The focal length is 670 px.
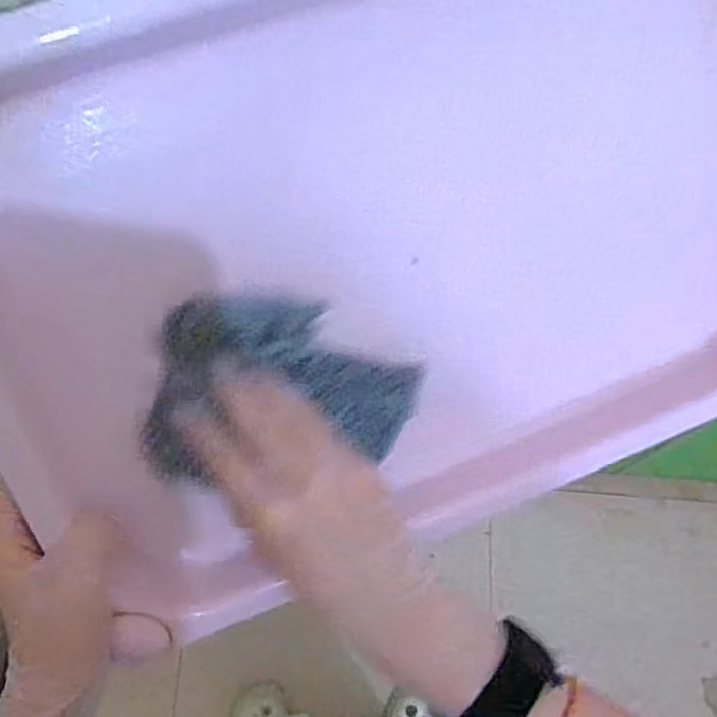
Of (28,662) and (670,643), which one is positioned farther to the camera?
(670,643)

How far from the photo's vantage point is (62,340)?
1.027ft

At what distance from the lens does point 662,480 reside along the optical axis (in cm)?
149.0

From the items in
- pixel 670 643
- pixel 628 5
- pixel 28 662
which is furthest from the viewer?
pixel 670 643

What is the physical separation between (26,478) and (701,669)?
1.42 metres

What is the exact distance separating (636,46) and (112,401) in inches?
13.15

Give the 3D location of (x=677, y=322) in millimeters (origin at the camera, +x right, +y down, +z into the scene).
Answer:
(194, -17, 447)

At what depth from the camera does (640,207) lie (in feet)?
1.42

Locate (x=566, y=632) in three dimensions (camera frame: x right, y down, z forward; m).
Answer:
(0.415, 0.569, 1.366)

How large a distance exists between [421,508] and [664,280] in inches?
8.22

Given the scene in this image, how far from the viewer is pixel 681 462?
146.8 centimetres

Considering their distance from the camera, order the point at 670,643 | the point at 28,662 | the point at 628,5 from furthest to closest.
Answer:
the point at 670,643, the point at 628,5, the point at 28,662

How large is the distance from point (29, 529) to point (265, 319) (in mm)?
146

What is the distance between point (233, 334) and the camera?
12.51 inches

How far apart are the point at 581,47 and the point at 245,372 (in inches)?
9.91

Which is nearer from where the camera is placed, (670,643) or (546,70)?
(546,70)

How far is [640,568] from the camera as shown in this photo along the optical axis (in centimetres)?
143.8

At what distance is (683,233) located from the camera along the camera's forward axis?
435mm

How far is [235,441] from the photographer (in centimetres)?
31.4

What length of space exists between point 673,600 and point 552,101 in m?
1.30

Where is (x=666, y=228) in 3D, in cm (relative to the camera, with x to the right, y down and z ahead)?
(17.9, -7.2, 43.5)

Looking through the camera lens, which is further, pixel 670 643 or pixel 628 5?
pixel 670 643

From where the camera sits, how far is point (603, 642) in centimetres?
137.1
